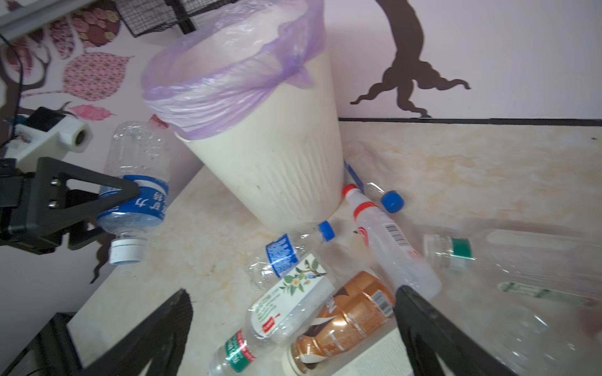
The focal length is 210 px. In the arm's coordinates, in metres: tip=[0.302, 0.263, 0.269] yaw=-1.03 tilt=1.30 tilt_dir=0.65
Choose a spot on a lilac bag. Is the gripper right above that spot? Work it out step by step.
Lilac bag: pixel (210, 79)
Going straight down, the gripper lands at: (356, 365)
Error right in the picture ≈ -0.058 m
Error up in the picture ≈ 0.166 m
Picture right, in the arm's axes = (cos(yaw), sin(yaw)) = (cos(-1.03), sin(-1.03)) = (0.515, -0.857)
Picture up, in the arm's axes = (-sin(yaw), cos(yaw)) = (0.857, 0.515)
Move = error right × picture right + error up × picture up = -0.058 × (0.515, -0.857) + 0.166 × (0.857, 0.515) = (0.112, 0.135) m
Target = tip + move = (0.302, 0.263) + (0.112, 0.135) = (0.414, 0.398) m
Length of the move = √(0.112² + 0.135²) = 0.175 m
Lined up (within 0.02 m)? 0.175 ≥ 0.02, so no
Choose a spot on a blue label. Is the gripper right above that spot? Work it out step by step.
Blue label: pixel (281, 252)
Going straight down, the gripper lands at: (356, 365)
Error right in the picture ≈ -0.088 m
Error up in the picture ≈ 0.136 m
Picture right, in the arm's axes = (cos(yaw), sin(yaw)) = (cos(-1.03), sin(-1.03)) = (0.515, -0.857)
Picture up, in the arm's axes = (-sin(yaw), cos(yaw)) = (0.857, 0.515)
Move = error right × picture right + error up × picture up = -0.088 × (0.515, -0.857) + 0.136 × (0.857, 0.515) = (0.071, 0.145) m
Target = tip + move = (0.302, 0.263) + (0.071, 0.145) = (0.373, 0.408) m
Length of the move = √(0.071² + 0.145²) = 0.161 m
Lined up (within 0.02 m)? 0.161 ≥ 0.02, so no
